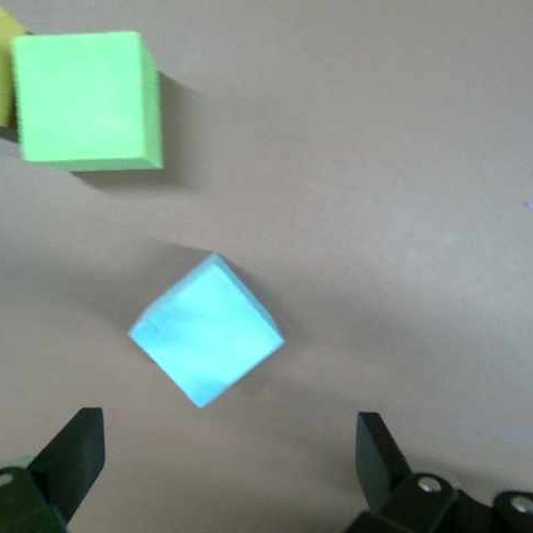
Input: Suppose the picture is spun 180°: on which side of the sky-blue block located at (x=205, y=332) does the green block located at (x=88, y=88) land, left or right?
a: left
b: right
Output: b
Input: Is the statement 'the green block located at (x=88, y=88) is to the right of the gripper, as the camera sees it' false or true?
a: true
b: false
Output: b
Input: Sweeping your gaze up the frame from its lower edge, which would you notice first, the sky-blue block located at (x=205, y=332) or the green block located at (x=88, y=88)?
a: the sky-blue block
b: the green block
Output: a
